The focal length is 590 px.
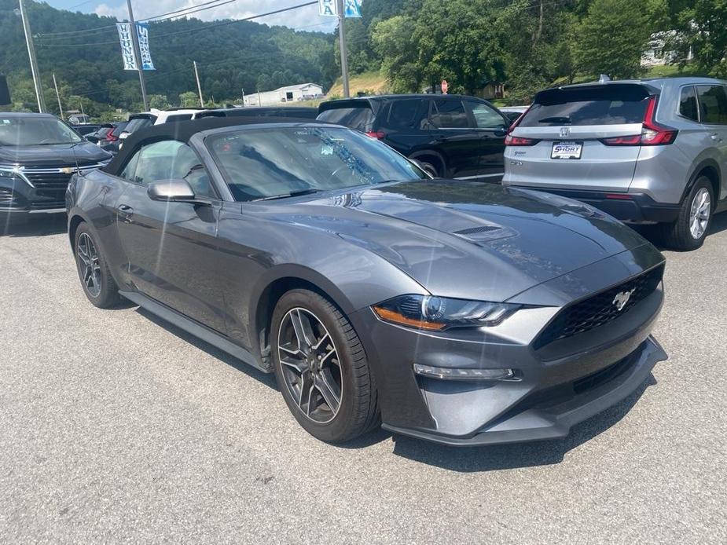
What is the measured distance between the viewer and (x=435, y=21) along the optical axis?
181ft

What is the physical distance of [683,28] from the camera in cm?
3525

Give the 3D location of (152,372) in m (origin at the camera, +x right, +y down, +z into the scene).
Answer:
(-1.36, 0.64, 3.82)

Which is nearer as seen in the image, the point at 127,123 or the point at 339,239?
the point at 339,239

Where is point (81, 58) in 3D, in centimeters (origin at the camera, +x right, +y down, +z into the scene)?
(-3054, -2318, 6425)

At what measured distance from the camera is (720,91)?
6.61 m

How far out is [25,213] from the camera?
28.9 ft

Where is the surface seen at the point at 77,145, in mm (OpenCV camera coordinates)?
(-4777, -2120, 9914)

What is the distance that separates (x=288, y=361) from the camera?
9.80 feet

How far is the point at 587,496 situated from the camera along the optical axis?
237 centimetres

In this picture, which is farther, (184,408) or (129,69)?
(129,69)

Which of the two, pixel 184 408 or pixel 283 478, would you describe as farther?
pixel 184 408

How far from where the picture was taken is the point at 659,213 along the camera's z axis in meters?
5.59

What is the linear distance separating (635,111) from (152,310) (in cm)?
466

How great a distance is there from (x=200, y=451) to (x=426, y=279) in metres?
1.42

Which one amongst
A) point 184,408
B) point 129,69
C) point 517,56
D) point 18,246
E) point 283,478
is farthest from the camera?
point 517,56

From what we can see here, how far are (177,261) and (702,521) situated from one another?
3.01 m

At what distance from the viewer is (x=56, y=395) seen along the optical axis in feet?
11.7

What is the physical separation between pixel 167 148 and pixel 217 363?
1.52 metres

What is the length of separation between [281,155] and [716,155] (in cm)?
486

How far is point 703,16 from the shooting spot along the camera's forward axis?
108 feet

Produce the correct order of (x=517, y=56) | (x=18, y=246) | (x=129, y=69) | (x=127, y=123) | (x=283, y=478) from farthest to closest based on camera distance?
(x=517, y=56)
(x=129, y=69)
(x=127, y=123)
(x=18, y=246)
(x=283, y=478)

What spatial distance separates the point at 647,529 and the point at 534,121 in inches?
199
